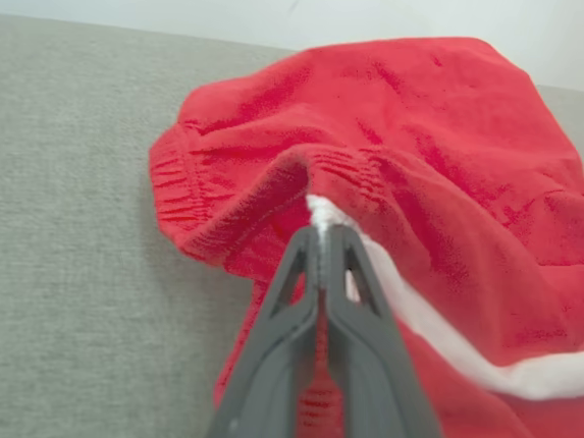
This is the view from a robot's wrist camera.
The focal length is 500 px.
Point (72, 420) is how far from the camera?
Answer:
158mm
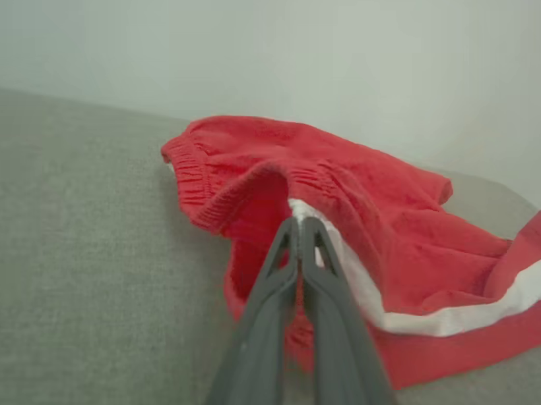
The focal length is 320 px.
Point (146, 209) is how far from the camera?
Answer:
210mm
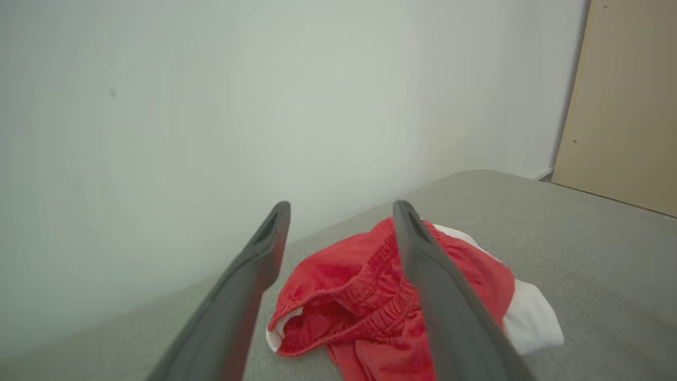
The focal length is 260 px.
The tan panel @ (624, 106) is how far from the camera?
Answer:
951mm
